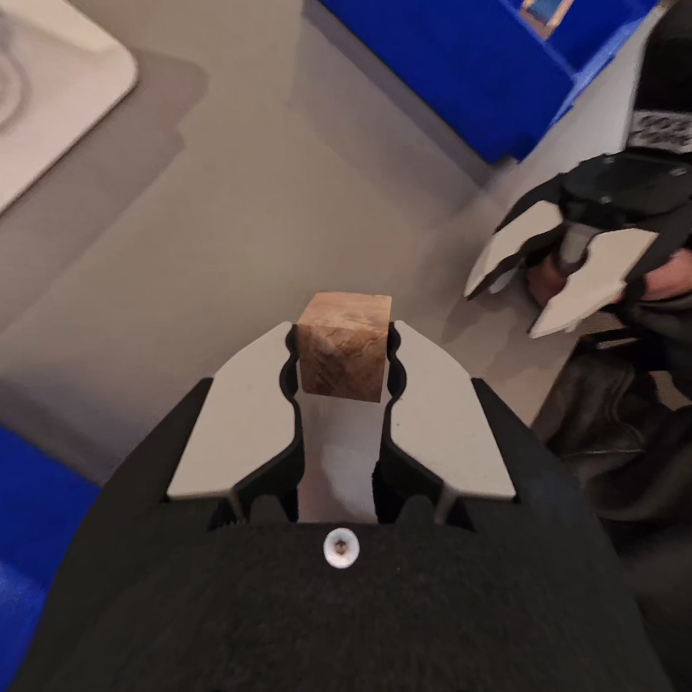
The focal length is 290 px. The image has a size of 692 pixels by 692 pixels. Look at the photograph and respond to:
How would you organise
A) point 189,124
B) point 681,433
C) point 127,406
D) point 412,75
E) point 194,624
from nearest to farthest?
point 194,624 < point 127,406 < point 189,124 < point 412,75 < point 681,433

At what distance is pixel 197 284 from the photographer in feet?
0.829

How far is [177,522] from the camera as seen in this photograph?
0.056m

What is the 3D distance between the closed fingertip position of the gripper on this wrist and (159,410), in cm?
19.0

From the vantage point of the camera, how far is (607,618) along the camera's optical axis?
4.5 cm

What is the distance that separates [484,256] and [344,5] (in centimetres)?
28.6

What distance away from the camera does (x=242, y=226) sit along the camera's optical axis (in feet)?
0.863

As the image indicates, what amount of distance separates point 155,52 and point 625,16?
46.1 centimetres

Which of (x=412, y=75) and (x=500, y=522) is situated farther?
(x=412, y=75)

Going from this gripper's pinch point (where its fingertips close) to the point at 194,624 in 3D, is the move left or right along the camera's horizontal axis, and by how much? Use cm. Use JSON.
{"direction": "left", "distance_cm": 2.0}

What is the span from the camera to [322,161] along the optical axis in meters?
0.280

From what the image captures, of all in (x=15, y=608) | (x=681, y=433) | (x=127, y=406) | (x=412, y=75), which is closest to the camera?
(x=15, y=608)

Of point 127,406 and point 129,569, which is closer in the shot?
point 129,569

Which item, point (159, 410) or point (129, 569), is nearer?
point (129, 569)

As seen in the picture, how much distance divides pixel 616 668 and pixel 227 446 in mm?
75

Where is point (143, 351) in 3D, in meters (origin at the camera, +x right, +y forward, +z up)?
(-0.168, 0.241, -0.004)

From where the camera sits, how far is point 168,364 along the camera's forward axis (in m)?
0.243

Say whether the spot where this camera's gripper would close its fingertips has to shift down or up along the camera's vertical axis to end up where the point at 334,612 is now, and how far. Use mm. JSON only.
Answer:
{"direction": "down", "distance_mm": 48}

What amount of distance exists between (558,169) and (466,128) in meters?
0.118

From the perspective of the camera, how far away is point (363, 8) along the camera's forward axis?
0.267 m

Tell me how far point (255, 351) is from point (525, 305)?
29.4 centimetres

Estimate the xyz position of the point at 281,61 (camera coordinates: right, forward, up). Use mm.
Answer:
(-63, 282, 277)

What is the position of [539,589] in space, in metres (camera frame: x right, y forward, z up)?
(0.030, 0.045, -0.037)

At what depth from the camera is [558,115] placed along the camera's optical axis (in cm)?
24.2

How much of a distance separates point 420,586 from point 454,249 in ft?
0.976

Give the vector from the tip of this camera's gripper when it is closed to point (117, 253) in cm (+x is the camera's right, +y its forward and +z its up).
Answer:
(-19.2, 10.2, 6.8)

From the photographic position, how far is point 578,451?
332 millimetres
